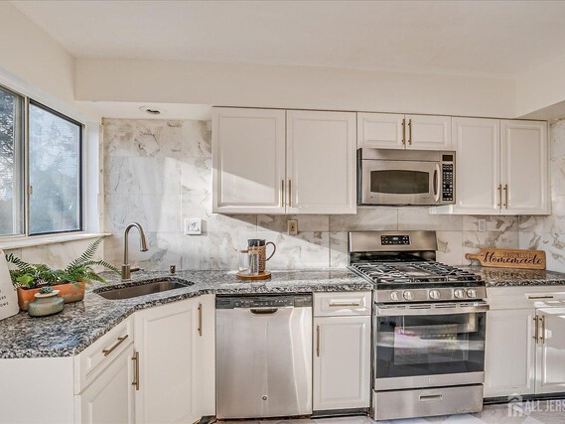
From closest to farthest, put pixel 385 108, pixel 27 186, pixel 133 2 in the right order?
pixel 133 2
pixel 27 186
pixel 385 108

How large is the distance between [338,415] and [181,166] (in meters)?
2.09

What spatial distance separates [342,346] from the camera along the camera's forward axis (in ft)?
6.72

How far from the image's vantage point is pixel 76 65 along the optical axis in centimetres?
220

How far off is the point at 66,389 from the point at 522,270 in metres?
2.94

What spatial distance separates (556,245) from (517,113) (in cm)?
106

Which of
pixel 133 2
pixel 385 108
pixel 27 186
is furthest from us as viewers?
pixel 385 108

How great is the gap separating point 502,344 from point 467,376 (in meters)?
0.35

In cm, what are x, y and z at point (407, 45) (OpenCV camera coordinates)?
(76, -101, 196)

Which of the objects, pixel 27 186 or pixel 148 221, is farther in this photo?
pixel 148 221

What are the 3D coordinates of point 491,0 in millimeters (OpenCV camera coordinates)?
(996, -1009, 1537)

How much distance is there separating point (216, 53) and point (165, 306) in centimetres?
157

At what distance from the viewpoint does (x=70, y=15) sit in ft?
5.70

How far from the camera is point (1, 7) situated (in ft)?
5.18

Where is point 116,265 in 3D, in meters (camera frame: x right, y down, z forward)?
(-1.29, 0.42, 2.63)

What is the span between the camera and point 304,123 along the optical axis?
2318 millimetres

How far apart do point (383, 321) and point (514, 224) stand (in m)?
1.68

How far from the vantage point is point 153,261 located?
2.62 m

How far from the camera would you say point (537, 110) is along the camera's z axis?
225 cm

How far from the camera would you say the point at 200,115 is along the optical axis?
2.49m

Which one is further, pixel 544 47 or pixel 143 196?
pixel 143 196

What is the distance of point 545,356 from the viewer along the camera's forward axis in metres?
2.17
